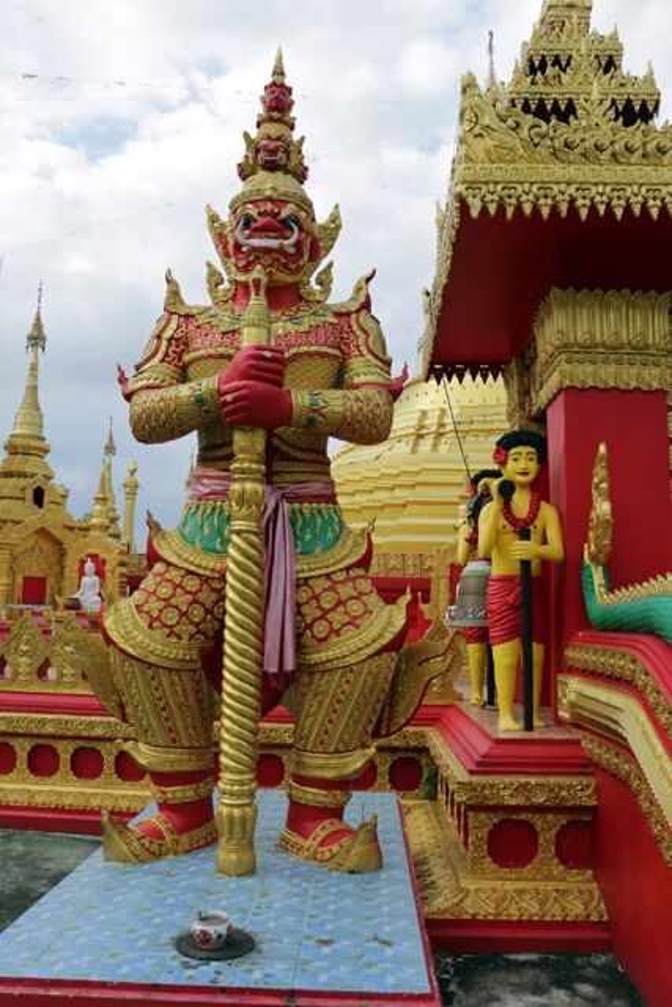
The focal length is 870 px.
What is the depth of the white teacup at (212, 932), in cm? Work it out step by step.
Edge pixels: (189, 930), (230, 929)
Real size ≈ 14.0 cm
Apparent size = √((230 − 189)² + (930 − 929)²) = 41 px
Distance = focal length × real size / apparent size = 870 × 14.0 / 41 = 297.1 cm
